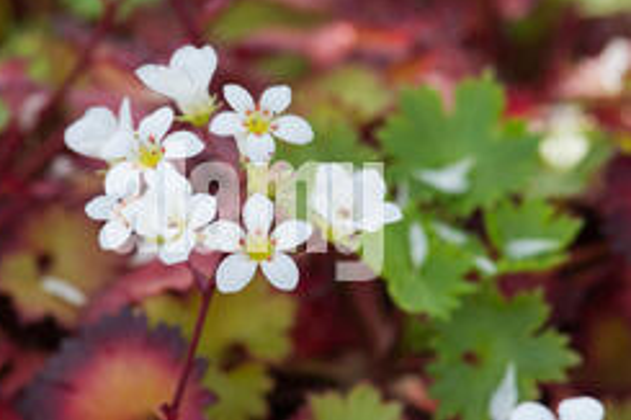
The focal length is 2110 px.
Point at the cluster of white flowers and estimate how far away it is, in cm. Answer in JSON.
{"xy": [194, 215], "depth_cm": 22.5}
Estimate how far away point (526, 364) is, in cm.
27.7
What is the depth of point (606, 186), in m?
0.30
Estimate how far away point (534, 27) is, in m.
0.37
